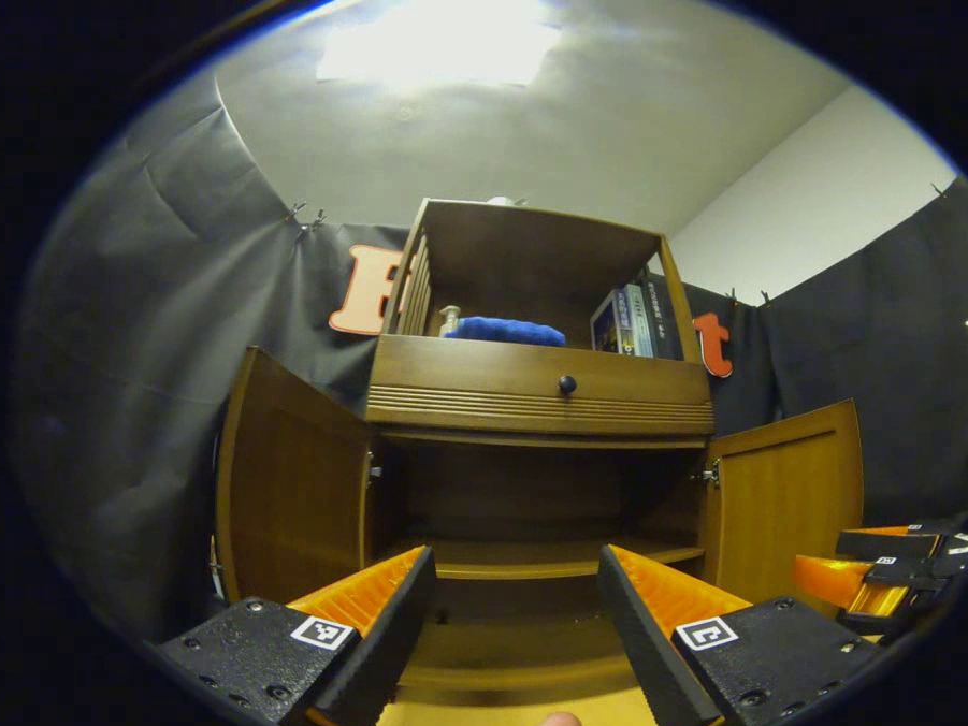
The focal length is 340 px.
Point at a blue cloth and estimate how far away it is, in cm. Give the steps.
Pixel: (480, 329)
Edge pixels: (458, 326), (564, 335)
Size in pixels = √((564 − 458)² + (335 − 326)²) = 106 px
True size ≈ 16.7 cm
Distance from the camera = focal length × true size ÷ size in pixels = 340 × 16.7 ÷ 106 = 53.6 cm
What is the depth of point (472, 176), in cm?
125.7
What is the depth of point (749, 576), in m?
0.34
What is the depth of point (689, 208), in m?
1.36
